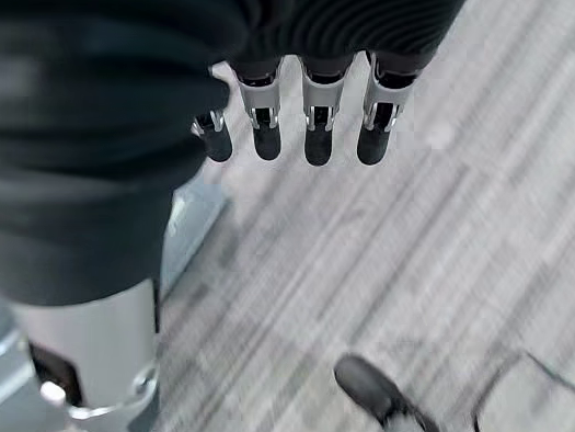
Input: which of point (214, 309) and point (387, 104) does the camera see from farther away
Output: point (214, 309)
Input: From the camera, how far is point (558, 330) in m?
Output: ~0.526 meters
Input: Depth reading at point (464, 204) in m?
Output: ~0.580 meters
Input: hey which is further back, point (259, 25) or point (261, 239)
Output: point (261, 239)
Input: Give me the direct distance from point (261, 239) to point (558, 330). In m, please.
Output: ~0.503 meters
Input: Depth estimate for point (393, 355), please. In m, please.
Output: ~0.562 meters
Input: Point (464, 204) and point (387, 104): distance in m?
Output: ~0.503 meters
